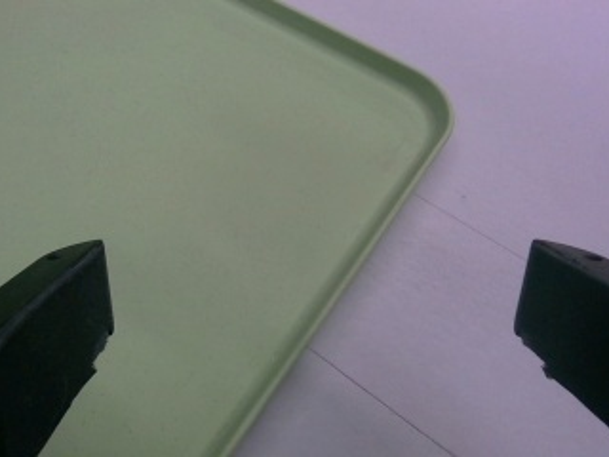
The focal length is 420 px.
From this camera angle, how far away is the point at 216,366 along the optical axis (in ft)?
0.538

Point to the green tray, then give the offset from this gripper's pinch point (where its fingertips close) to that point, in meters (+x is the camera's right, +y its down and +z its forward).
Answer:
(107, 122), offset (-0.104, -0.062, 0.098)

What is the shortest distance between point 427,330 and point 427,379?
0.068 ft

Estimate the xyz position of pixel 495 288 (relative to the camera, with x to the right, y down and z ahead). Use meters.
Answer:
(0.087, 0.027, 0.196)

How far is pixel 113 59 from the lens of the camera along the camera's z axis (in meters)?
0.231

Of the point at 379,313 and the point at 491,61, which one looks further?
the point at 491,61

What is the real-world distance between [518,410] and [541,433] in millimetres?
11

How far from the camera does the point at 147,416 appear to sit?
0.152 meters

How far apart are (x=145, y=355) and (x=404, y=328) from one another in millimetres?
109

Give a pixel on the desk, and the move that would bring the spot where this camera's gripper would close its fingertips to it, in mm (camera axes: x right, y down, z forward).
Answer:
[556, 115], offset (146, -72, 138)

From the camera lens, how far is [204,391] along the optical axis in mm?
159

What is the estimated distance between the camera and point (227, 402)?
6.24 inches

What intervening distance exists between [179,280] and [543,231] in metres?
0.177

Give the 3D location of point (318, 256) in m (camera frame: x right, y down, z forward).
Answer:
(0.006, 0.013, 0.191)

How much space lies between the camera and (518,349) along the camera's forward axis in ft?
0.604

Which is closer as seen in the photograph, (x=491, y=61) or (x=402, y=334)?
(x=402, y=334)

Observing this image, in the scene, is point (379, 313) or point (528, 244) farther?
point (528, 244)

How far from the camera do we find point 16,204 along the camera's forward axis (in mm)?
183

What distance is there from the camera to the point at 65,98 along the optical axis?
215 mm
